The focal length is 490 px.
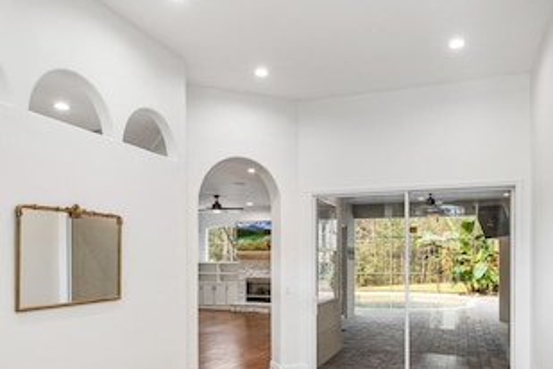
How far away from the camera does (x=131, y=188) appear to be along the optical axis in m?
3.96

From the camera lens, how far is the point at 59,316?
3.18 m

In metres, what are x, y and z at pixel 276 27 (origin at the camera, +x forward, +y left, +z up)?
(4.26, -0.01, 1.25)

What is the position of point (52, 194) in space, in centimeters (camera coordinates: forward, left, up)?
(322, 145, -9)

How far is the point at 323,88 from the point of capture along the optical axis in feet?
18.7

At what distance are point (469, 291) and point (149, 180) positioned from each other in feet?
12.3

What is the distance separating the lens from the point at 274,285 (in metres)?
5.78

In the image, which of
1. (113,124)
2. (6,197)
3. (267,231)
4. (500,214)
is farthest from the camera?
(267,231)

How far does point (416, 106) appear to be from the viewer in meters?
5.60

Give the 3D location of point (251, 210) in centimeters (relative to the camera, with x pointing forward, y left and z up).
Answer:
(1387, 69, -81)

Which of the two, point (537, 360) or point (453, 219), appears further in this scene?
point (453, 219)

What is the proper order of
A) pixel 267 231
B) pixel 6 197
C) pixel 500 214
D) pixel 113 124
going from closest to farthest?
pixel 6 197, pixel 113 124, pixel 500 214, pixel 267 231

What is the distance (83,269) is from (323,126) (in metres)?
3.46

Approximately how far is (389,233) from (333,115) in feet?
5.07

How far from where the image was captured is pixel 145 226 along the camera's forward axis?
410cm

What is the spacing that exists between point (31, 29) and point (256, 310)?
9770 mm

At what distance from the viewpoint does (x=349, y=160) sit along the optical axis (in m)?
5.79

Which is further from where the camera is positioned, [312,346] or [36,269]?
[312,346]

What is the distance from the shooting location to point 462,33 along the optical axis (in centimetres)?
432

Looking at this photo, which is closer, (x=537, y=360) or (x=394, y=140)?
(x=537, y=360)

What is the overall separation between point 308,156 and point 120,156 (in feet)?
8.72

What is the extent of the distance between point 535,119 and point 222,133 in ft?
10.5

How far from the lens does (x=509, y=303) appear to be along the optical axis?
5.09 meters
